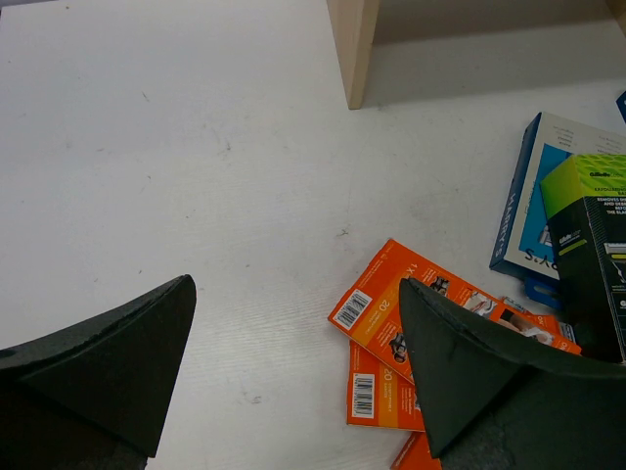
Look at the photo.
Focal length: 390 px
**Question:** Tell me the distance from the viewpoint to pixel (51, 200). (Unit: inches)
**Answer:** 16.9 inches

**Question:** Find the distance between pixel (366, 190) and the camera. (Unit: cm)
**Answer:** 43.1 centimeters

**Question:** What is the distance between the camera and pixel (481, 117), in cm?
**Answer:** 46.5 centimeters

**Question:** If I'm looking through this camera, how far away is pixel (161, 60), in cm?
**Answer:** 49.6 centimeters

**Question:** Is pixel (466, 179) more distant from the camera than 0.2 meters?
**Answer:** Yes

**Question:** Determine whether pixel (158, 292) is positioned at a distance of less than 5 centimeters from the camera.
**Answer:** No

